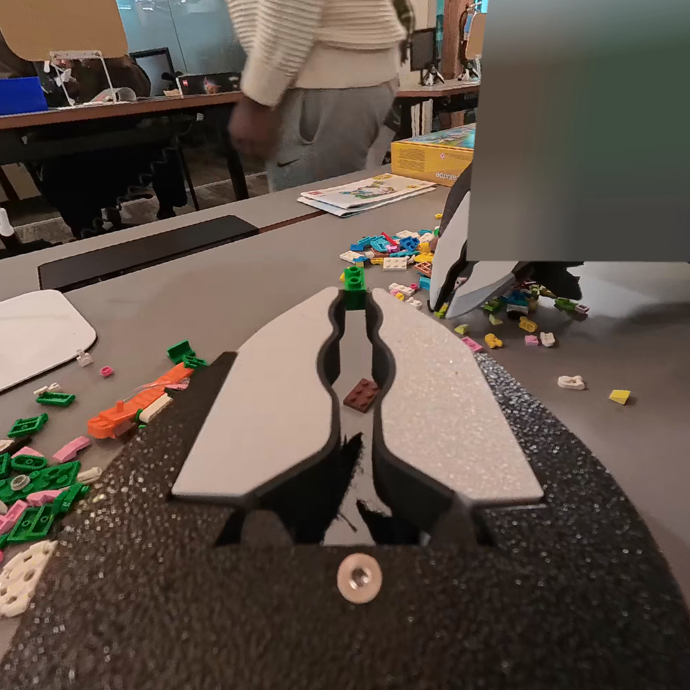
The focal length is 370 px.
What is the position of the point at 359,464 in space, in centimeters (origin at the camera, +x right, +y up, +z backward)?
(0.8, -6.3, -20.6)

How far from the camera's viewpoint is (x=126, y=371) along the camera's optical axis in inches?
11.26

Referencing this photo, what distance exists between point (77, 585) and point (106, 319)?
13.81 inches

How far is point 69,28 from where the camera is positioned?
1.160 m

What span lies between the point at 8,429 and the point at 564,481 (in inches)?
12.34

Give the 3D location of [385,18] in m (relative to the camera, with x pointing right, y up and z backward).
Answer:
(0.080, 0.633, -0.673)

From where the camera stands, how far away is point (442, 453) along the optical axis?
0.235 ft

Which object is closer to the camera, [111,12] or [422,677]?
[422,677]

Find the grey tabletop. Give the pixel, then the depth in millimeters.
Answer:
(666,481), 182 millimeters

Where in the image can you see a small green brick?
(354, 287)

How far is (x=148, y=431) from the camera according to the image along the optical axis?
77 mm

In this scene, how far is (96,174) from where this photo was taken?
1447mm

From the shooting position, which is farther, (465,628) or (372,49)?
(372,49)

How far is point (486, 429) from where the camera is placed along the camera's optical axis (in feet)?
0.249

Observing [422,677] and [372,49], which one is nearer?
[422,677]

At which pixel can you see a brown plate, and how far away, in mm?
(361,394), 242 mm

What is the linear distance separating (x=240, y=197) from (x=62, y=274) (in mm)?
1761

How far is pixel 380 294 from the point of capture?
12.0 centimetres

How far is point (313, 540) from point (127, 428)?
13.3cm

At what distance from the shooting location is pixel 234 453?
0.073 meters
